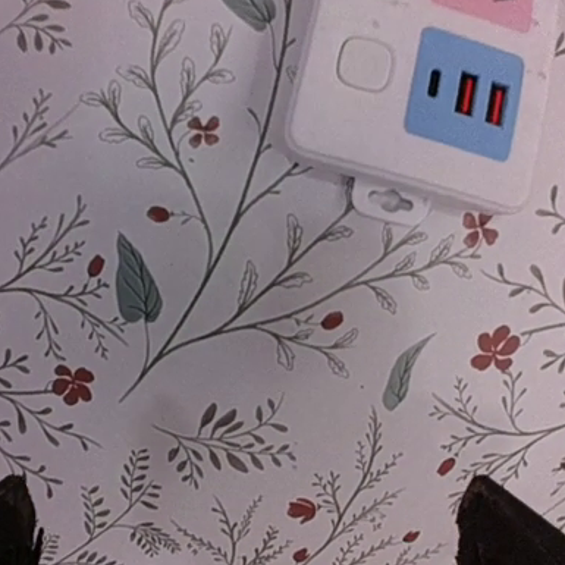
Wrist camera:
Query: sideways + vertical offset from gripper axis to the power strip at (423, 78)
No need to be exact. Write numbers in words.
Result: Right by five centimetres / up by eight centimetres.
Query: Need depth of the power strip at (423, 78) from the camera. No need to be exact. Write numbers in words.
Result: Thirteen centimetres.
